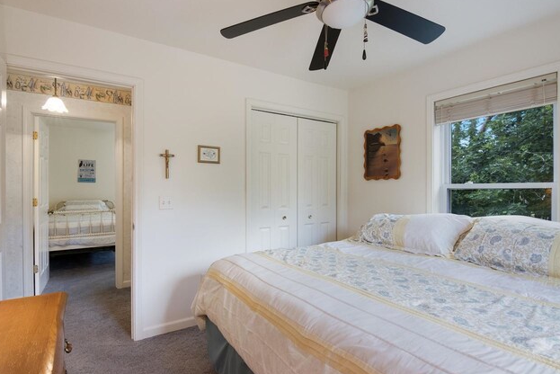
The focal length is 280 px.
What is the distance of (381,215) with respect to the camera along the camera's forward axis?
2560 millimetres

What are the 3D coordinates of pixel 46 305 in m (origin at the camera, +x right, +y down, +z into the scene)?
(-0.82, 0.41, 0.99)

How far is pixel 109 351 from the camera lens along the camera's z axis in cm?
213

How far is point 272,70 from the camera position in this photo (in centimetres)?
284

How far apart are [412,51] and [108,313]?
3.71m

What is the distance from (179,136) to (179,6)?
965 millimetres

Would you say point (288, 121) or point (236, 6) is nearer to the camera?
point (236, 6)

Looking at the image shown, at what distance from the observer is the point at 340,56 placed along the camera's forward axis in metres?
2.52

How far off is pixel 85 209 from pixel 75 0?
176 inches

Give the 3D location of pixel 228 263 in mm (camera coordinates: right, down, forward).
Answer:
(-316, 475, 1749)

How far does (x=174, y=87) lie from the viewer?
7.91 feet

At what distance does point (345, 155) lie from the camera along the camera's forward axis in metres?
3.43

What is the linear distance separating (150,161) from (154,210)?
41 centimetres

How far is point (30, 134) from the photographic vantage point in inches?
119

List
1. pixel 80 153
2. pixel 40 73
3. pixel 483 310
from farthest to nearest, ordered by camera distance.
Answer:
pixel 80 153 > pixel 40 73 > pixel 483 310

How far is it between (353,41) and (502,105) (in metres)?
1.26

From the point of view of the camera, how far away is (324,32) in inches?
63.2

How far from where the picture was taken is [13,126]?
9.71ft

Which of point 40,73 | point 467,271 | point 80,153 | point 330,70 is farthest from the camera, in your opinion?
point 80,153

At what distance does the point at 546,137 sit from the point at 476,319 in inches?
72.4

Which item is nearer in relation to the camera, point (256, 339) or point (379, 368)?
point (379, 368)

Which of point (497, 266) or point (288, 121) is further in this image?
point (288, 121)

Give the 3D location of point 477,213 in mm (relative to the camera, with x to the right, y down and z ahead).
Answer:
(1699, 228, 2419)
